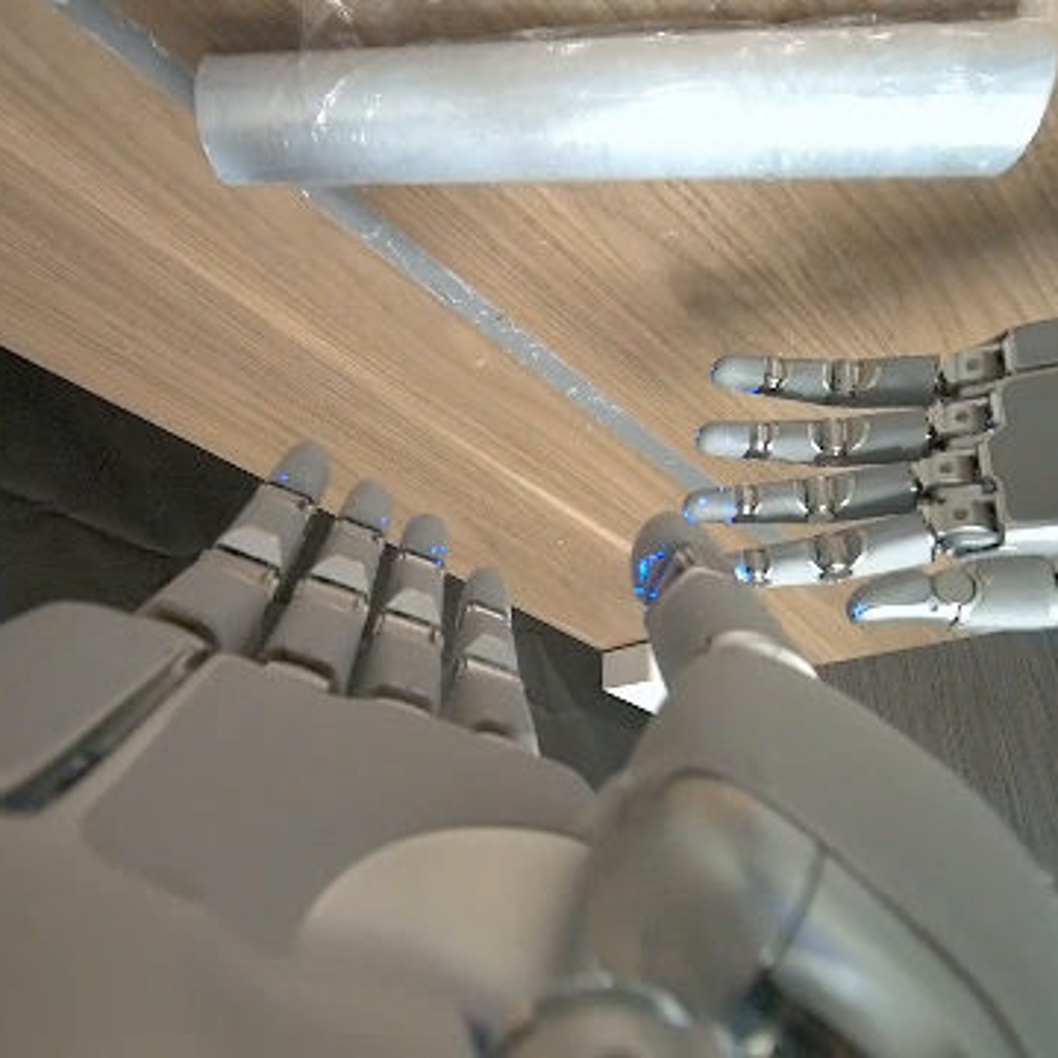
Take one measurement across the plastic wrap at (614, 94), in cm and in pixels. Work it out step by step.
Actual size ≈ 30.0 cm
Opposite edges: (195, 94), (1047, 94)
Size in pixels = 1047 - 195 = 852 px
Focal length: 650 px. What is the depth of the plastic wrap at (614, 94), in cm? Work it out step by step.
Depth = focal length · actual size / size in pixels = 650 · 30.0 / 852 = 22.9 cm
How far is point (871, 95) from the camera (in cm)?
22.2
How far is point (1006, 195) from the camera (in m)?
0.28
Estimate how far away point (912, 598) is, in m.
0.25
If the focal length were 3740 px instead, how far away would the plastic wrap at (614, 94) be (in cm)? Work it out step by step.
Depth = focal length · actual size / size in pixels = 3740 · 30.0 / 852 = 131.7 cm
